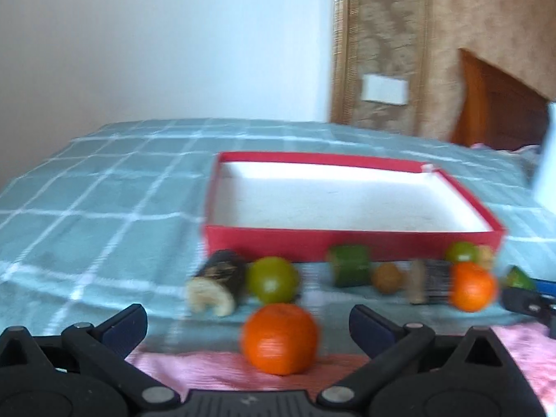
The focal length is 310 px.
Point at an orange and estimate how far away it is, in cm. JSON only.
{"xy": [279, 339], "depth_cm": 14.6}
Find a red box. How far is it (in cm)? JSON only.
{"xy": [312, 244], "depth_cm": 23.6}
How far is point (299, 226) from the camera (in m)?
0.296
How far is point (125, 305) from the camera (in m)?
0.202
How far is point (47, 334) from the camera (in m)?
0.169
